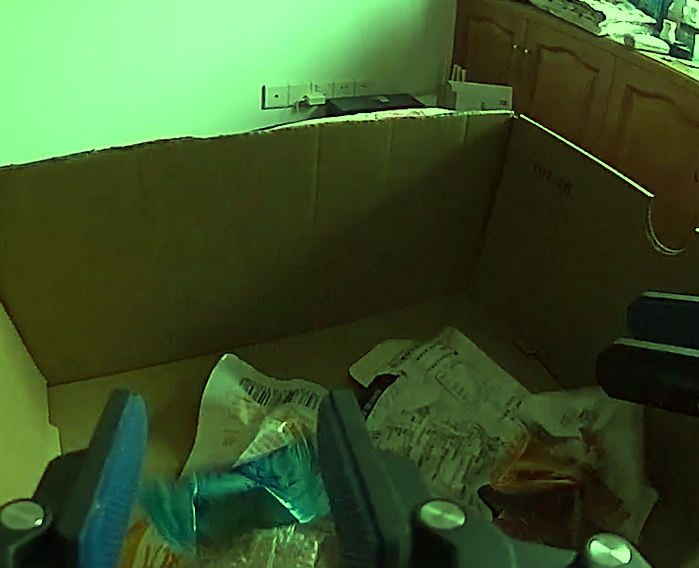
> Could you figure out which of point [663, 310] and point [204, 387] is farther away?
point [204, 387]
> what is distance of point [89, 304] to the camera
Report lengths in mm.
252
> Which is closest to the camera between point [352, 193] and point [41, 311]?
point [41, 311]
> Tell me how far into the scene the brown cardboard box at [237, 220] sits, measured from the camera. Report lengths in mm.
266
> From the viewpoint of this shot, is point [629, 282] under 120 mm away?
no
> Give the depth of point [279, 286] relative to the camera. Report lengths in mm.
301
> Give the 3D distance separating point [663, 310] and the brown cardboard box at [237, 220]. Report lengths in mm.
191
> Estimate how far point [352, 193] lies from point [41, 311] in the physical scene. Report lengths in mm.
166
